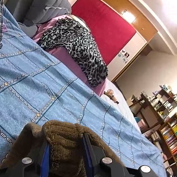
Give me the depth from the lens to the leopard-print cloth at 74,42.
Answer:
1.071 meters
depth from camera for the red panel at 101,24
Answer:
3.225 meters
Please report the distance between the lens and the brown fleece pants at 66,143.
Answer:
0.115 meters
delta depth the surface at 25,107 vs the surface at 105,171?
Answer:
0.249 meters
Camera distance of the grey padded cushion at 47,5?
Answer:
0.980 meters
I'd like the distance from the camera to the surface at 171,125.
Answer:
2.431 meters
